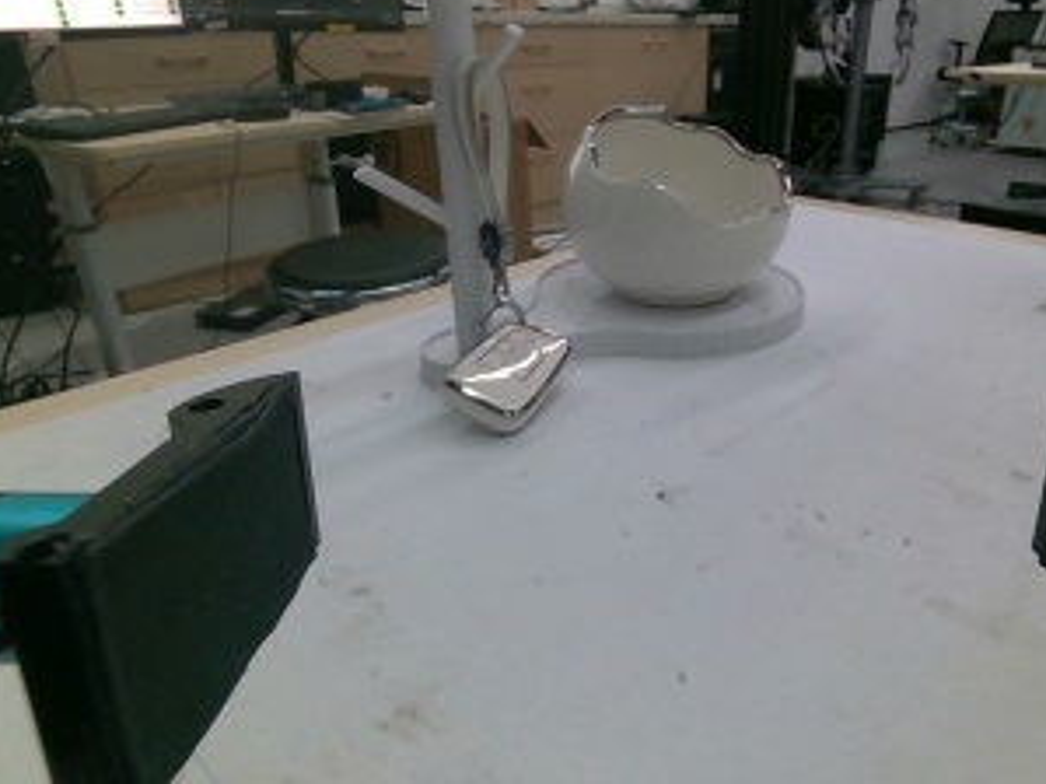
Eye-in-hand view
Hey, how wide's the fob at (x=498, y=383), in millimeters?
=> 42 millimeters.
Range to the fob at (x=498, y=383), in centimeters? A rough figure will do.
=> 34 centimeters.
